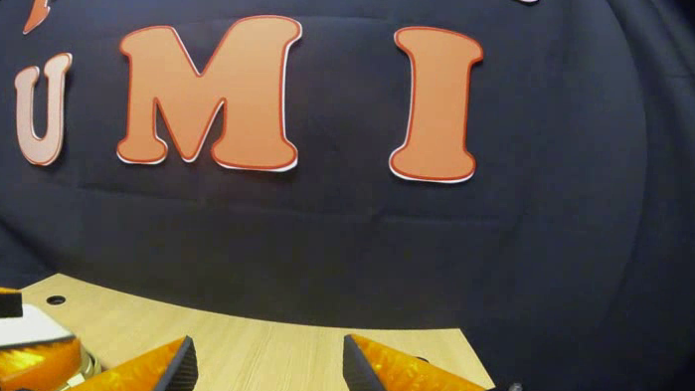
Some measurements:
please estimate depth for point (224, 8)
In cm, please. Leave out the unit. 44.1
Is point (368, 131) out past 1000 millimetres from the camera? no
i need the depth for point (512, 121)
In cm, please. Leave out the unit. 48.7
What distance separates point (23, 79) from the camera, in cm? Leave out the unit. 42.2
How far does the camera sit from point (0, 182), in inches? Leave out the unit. 18.3
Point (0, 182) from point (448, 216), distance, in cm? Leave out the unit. 109.8
